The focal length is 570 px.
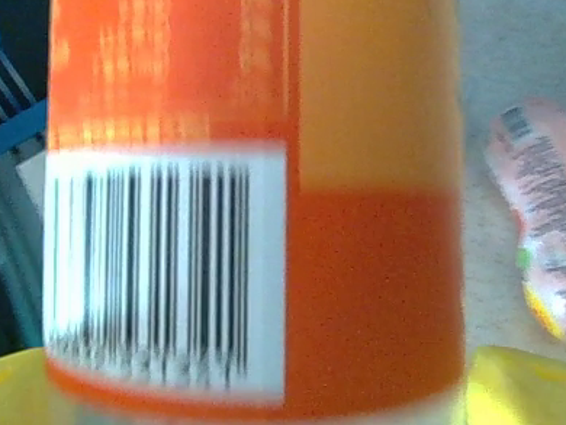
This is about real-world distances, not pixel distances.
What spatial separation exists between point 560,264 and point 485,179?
0.428 feet

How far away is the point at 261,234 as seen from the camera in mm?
66

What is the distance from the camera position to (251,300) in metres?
0.066

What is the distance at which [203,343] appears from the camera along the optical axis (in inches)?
2.62

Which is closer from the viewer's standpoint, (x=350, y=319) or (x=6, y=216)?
(x=350, y=319)

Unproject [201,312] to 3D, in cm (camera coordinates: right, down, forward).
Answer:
(-0.9, 1.1, 6.6)

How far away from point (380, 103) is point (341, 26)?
1.0 centimetres

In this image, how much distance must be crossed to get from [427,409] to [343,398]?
0.014m

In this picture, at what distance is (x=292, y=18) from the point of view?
0.211 feet

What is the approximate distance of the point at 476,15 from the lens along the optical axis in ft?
1.900

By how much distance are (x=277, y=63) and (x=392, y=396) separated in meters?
0.043

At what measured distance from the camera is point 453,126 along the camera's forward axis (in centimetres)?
7.9

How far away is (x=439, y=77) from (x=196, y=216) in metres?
0.037

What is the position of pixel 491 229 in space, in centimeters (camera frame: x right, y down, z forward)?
(15.2, 1.2, 42.4)

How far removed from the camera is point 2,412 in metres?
0.071

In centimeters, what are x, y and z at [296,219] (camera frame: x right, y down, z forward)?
(0.2, 0.1, 6.6)

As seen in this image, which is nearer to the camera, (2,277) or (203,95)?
(203,95)

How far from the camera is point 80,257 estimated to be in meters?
0.072

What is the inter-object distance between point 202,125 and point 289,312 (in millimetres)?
24

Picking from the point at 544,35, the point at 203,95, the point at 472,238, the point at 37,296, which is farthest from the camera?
the point at 544,35

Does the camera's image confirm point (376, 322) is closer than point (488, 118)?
Yes

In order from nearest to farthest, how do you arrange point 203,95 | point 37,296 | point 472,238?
1. point 203,95
2. point 472,238
3. point 37,296

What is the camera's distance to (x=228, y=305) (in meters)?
0.066
